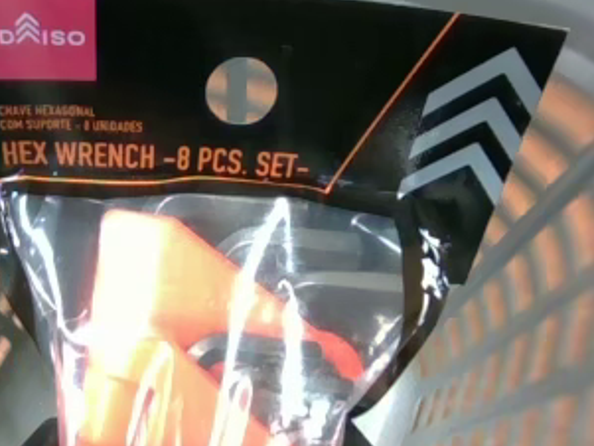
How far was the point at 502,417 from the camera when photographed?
23.7 cm

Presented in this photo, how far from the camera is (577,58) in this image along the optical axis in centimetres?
20.0

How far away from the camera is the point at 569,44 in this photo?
198 millimetres

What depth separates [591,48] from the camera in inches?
7.52

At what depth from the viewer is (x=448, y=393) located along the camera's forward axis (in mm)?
297

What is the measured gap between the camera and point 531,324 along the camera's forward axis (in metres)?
0.24

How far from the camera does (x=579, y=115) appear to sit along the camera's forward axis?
217mm
